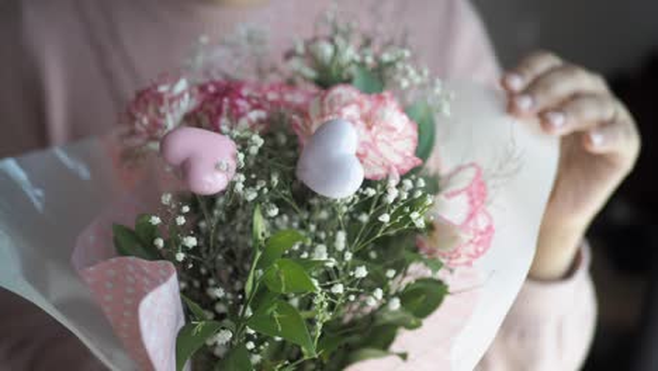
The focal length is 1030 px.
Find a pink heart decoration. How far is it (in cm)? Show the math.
Position in the image: (201, 158)
Opposite edges: (165, 135), (231, 179)
Size in pixels = sqrt((231 - 165)^2 + (179 - 135)^2) = 79 px
Physical size ≈ 4.0 cm
Distance from the camera = focal length * physical size / size in pixels = 1030 * 4.0 / 79 = 52.2 cm
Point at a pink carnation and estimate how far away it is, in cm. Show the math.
Position in the image: (370, 128)
Opposite edges: (315, 99), (421, 162)
Size in pixels = sqrt((421 - 315)^2 + (162 - 99)^2) = 123 px
Physical size ≈ 6.5 cm
Distance from the camera = focal length * physical size / size in pixels = 1030 * 6.5 / 123 = 54.4 cm
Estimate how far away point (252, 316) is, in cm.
50.7
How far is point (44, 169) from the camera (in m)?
0.653
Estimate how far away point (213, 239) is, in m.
0.563
